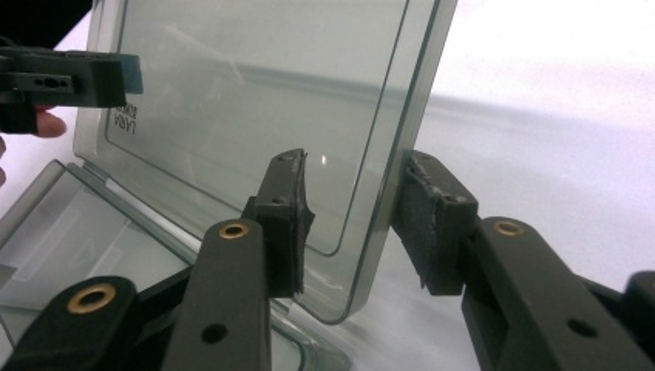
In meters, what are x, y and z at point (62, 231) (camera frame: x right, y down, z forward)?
(-0.128, 0.022, 0.161)

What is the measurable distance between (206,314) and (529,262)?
5.7 cm

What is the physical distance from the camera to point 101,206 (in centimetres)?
17.1

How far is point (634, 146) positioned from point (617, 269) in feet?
0.150

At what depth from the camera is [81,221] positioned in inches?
6.54

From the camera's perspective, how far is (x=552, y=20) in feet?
0.505

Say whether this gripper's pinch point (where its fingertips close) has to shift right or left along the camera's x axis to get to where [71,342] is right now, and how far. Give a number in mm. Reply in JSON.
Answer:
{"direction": "left", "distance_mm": 45}

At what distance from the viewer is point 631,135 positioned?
0.118 metres

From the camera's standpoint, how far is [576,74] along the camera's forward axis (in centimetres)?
13.7

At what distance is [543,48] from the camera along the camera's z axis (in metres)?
0.149

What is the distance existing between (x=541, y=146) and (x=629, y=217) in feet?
0.120

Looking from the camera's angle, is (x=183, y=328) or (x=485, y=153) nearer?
(x=183, y=328)

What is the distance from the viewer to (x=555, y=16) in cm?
15.5

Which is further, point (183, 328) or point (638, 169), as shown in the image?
point (638, 169)

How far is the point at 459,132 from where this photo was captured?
146 millimetres

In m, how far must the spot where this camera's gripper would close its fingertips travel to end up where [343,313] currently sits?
0.041

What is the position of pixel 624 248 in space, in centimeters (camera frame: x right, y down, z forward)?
(9.2, 2.0, 10.4)

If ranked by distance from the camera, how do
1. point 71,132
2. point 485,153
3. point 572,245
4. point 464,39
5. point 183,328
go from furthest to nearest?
point 71,132 > point 464,39 > point 485,153 > point 572,245 > point 183,328

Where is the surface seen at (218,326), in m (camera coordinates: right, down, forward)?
(-0.016, 0.021, 0.049)

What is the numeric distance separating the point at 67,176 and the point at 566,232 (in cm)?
24.8

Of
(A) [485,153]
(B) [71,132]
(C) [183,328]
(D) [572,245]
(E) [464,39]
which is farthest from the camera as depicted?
(B) [71,132]

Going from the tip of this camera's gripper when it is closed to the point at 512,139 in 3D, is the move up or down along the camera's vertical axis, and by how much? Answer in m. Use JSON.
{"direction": "up", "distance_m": 0.025}

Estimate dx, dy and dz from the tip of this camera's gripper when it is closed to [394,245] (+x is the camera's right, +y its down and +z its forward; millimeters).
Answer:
(16, 16, 13)

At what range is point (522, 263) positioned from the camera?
0.199 ft

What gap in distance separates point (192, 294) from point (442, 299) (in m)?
0.092

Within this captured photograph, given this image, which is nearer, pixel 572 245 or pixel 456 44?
pixel 572 245
